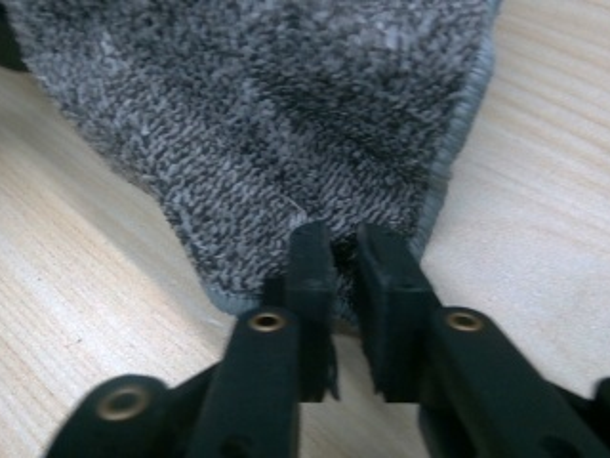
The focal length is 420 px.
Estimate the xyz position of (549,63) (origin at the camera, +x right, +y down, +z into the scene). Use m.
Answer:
(0.082, -0.055, 0.138)

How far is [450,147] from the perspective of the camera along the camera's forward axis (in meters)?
0.086

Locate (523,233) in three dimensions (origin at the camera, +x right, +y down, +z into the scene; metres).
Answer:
(0.061, 0.001, 0.116)

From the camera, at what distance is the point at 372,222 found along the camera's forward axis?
9.5 centimetres

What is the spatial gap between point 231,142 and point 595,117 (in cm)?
11.4

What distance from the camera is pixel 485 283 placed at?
0.111 meters

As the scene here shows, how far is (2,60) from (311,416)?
14.4cm

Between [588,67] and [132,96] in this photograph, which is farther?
[588,67]

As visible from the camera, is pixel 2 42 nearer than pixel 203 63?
No

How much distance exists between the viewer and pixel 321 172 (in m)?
0.093

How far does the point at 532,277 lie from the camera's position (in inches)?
4.35

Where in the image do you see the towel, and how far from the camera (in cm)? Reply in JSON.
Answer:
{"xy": [283, 105], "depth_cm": 9.7}

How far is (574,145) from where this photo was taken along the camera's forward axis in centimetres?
12.5

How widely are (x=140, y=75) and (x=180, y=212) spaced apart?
43mm

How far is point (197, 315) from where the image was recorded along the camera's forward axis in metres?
0.116

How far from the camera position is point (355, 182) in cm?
9.4

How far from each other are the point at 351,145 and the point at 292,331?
1.76 inches

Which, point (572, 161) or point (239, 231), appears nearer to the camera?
point (239, 231)
